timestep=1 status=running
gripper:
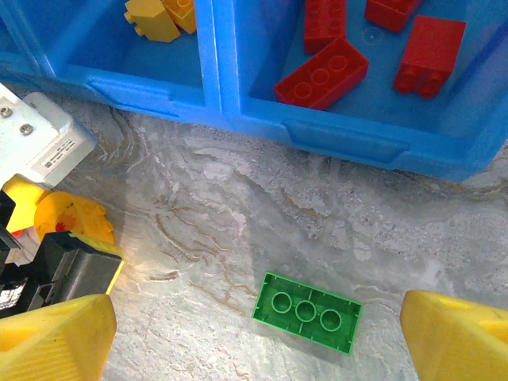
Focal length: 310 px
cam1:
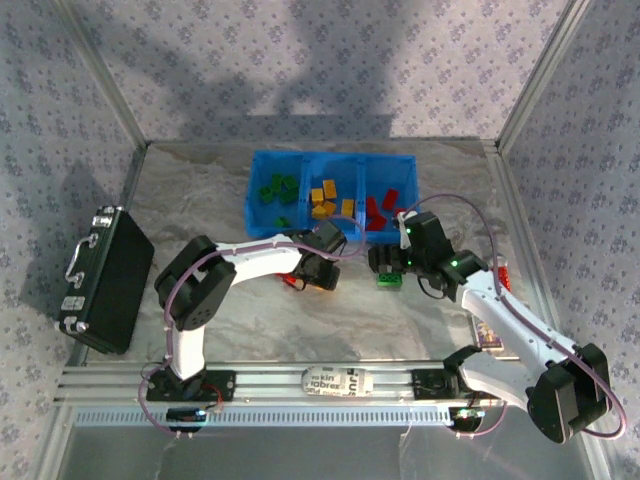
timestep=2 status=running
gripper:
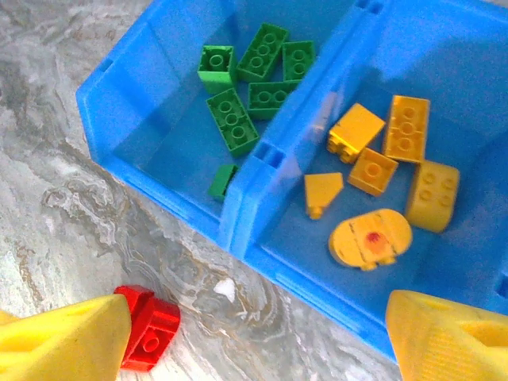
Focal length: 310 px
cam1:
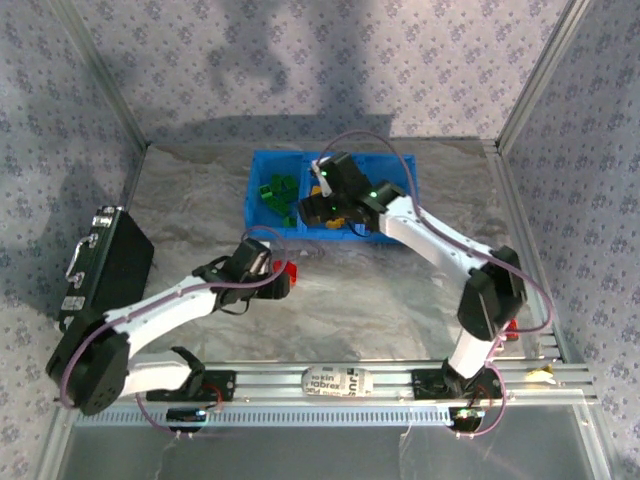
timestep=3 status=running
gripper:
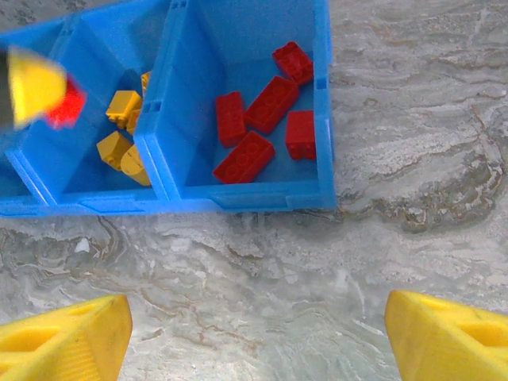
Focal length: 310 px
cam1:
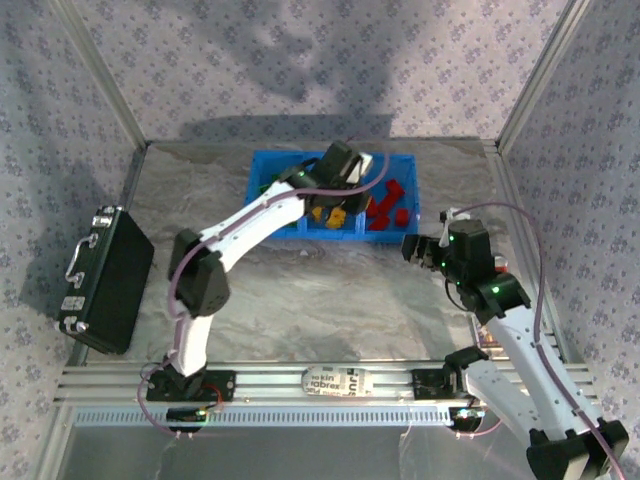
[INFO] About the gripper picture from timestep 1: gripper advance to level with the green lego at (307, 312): 0.079 m
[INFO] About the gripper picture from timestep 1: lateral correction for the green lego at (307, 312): 0.033 m to the right
